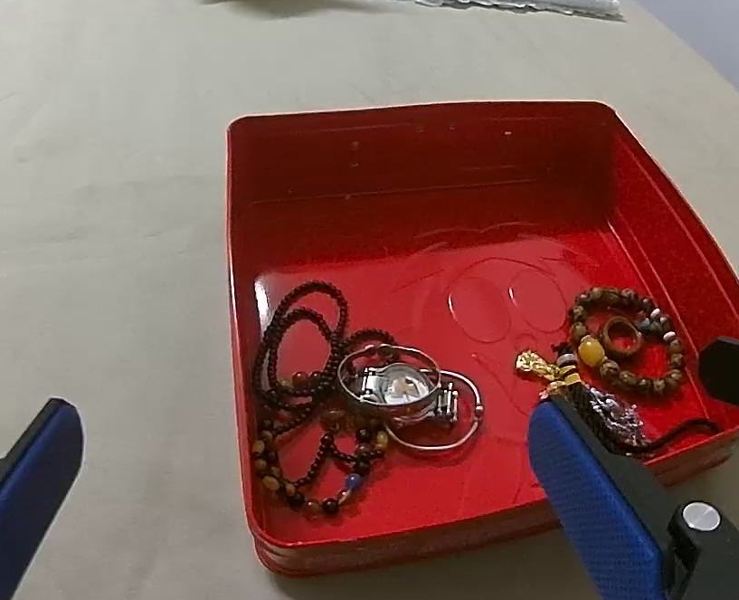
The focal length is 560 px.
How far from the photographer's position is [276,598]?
0.674 ft

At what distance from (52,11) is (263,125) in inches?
18.15

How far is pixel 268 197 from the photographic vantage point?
0.330m

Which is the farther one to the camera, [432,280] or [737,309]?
[432,280]

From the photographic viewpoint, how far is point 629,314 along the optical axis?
0.309 metres

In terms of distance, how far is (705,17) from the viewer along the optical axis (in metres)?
1.080

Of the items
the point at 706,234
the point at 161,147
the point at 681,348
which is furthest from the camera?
the point at 161,147

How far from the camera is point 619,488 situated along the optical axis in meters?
0.083

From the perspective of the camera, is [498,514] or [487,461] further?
[487,461]

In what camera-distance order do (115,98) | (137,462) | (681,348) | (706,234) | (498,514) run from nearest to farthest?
(498,514) → (137,462) → (706,234) → (681,348) → (115,98)

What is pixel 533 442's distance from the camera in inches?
4.56

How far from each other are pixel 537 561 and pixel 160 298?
0.773ft

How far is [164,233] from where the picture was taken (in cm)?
31.9

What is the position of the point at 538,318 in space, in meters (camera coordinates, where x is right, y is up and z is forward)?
(0.097, -0.012, 0.307)

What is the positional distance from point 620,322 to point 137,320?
0.890 feet

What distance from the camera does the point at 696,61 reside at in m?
0.577

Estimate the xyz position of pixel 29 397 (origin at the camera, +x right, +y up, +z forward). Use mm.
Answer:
(-172, -55, 244)

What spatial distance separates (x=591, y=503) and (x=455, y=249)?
253 mm

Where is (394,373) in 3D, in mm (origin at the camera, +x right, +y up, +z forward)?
(12, -34, 259)

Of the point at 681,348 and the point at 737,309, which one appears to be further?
the point at 681,348

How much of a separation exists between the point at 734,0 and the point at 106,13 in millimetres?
1315

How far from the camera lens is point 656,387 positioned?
0.274 m

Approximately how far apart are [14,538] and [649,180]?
34.8 cm
